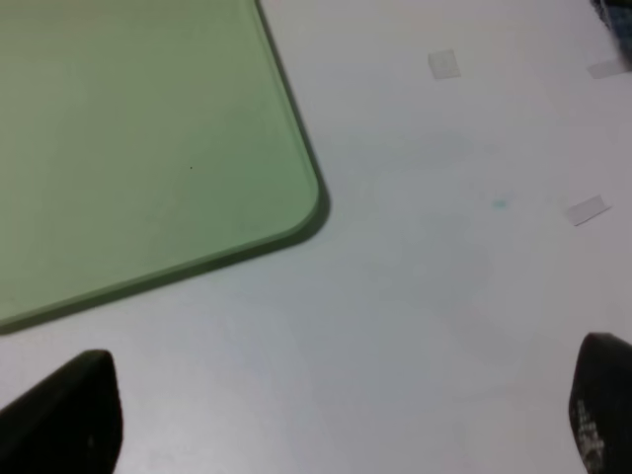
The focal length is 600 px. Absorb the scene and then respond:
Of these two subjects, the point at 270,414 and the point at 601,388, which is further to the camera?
the point at 270,414

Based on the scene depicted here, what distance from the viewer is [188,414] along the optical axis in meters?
0.298

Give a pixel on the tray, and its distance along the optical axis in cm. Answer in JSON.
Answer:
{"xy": [148, 127], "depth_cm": 37.8}

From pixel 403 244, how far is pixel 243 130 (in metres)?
0.125

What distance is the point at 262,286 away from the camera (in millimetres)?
334

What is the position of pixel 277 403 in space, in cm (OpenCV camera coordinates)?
(-2.1, 8.1, 29.7)

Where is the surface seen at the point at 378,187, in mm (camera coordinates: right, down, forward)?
(35, -31, 361)

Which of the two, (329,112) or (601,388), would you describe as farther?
(329,112)

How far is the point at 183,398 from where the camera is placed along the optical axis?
0.302 metres

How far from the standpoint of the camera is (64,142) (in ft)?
1.224

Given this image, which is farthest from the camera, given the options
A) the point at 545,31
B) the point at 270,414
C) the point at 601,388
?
the point at 545,31

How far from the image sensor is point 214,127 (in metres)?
0.378

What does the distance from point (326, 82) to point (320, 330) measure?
175mm

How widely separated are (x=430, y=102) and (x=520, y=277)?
0.433 feet

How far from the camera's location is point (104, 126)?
1.238ft

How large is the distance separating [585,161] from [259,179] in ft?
0.634

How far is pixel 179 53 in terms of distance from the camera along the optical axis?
1.332 ft

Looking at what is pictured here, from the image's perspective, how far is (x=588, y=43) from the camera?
0.404 meters
